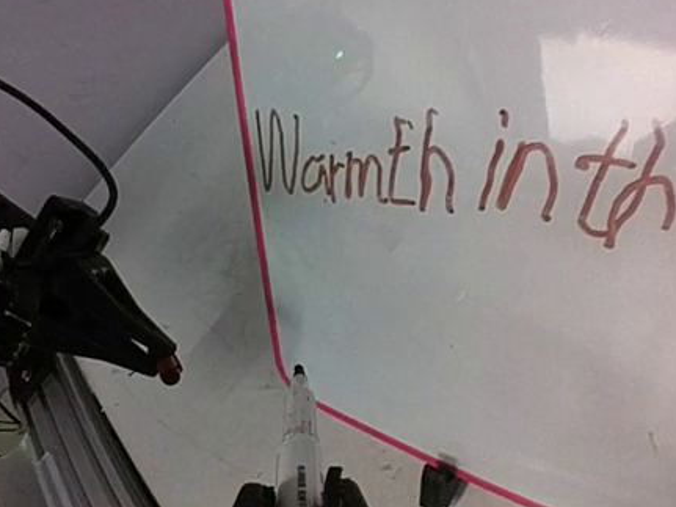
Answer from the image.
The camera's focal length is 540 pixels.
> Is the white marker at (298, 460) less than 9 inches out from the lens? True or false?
true
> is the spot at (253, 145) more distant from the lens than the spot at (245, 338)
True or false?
false
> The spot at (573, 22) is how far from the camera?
6.6 inches
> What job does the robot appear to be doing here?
It seems to be writing on a whiteboard with a marker.
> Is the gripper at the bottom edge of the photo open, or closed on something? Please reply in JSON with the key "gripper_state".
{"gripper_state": "closed"}
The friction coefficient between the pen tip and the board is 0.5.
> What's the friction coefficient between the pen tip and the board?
It is 0.5.
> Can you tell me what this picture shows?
A gripper holds a marker near a white board with reddish-brown handwriting and a pink border, while a black robotic gripper is visible on the left.
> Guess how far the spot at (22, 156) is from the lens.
27.0 inches
